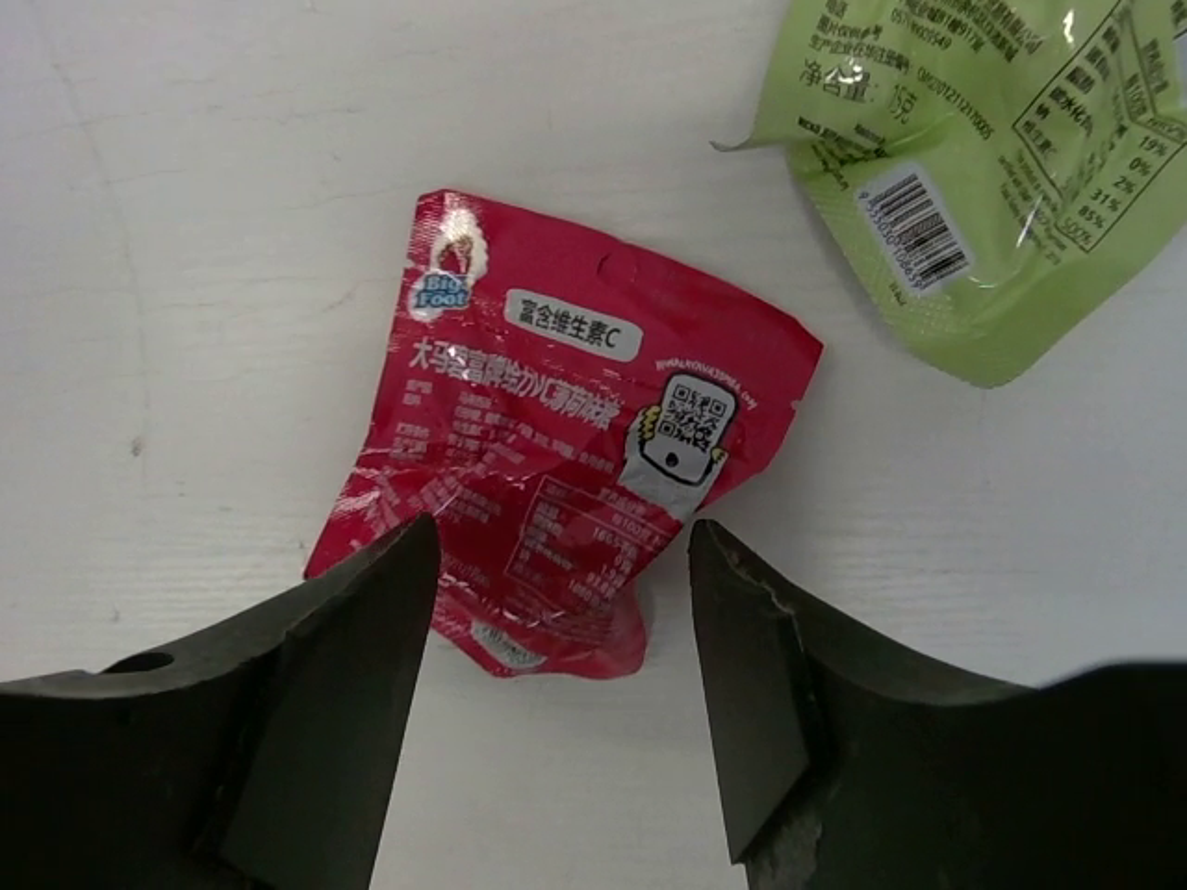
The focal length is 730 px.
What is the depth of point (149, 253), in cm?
16.9
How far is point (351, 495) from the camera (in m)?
0.16
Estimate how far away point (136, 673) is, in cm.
7.0
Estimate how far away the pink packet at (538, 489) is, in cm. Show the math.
Real size ≈ 9.5 cm
Opposite edges: (473, 659), (632, 245)
Apparent size = √((632 - 473)² + (659 - 245)²) = 443 px
Distance = focal length · real size / apparent size = 730 · 9.5 / 443 = 15.7 cm
